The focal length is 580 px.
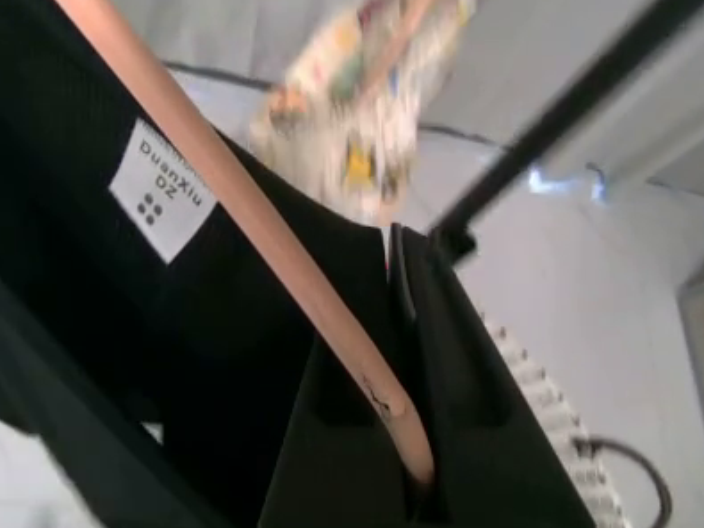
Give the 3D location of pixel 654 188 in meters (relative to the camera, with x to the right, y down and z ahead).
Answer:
(0.841, -0.211, 1.611)

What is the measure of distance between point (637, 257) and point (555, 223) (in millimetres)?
244

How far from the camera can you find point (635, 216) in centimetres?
156.1

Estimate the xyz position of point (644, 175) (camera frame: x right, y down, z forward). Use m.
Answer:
(0.714, -0.216, 1.419)

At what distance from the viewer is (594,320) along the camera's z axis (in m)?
1.399

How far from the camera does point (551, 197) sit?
1504 millimetres

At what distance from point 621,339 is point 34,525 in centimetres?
129.0

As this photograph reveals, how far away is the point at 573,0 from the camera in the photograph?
40.73 inches

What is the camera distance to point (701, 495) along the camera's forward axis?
51.01 inches

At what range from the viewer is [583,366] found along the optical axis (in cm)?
134.1

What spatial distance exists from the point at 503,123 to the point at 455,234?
104.2 cm

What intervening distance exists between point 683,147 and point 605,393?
1.909 ft

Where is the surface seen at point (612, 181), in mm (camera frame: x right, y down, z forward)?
(681, -218, 1521)

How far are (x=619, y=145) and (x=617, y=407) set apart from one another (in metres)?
0.617

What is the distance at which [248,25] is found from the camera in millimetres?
1231

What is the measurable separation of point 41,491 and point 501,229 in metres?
1.110

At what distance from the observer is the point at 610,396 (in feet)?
4.356

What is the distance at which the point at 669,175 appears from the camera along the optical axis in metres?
1.568

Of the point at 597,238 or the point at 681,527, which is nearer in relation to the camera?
the point at 681,527
